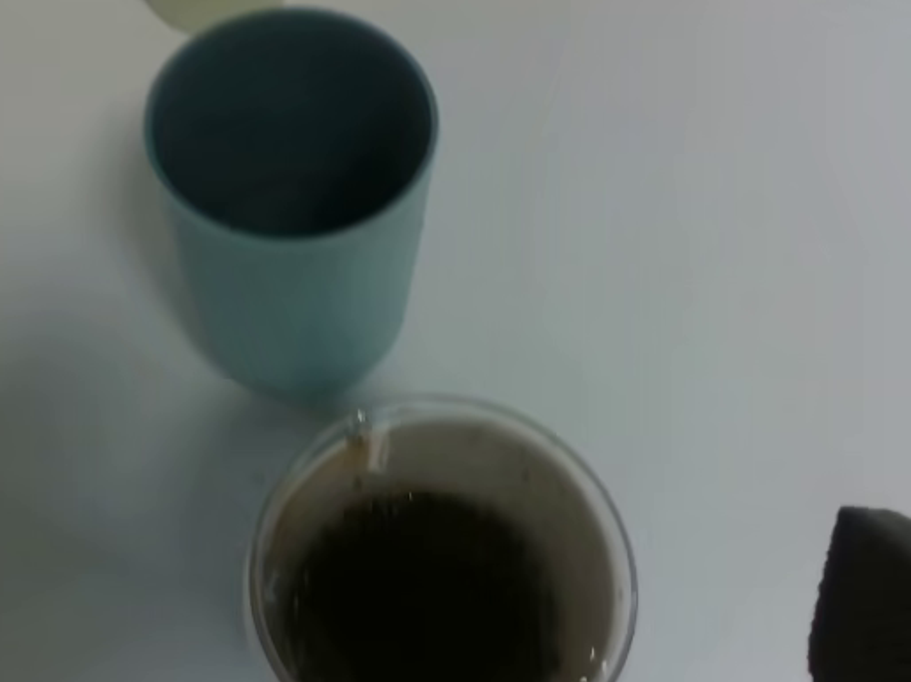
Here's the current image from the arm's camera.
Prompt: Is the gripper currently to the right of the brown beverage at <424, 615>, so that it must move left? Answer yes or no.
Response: No

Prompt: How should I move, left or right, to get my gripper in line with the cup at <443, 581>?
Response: Right

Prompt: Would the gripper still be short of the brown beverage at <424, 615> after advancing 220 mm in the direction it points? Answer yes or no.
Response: No

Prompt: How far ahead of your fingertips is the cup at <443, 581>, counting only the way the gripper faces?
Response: 11.4 cm

